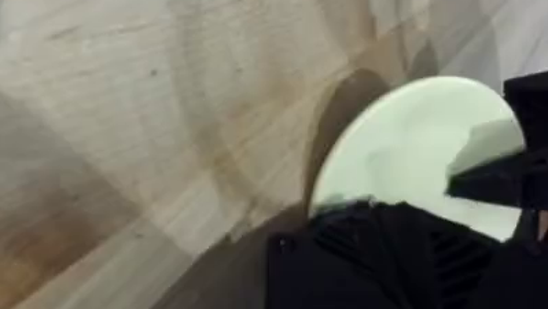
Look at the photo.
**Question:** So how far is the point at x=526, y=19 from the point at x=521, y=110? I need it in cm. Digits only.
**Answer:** 30.3

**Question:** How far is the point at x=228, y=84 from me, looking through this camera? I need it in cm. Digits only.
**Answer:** 15.1

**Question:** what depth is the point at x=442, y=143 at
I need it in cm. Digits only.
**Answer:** 20.2

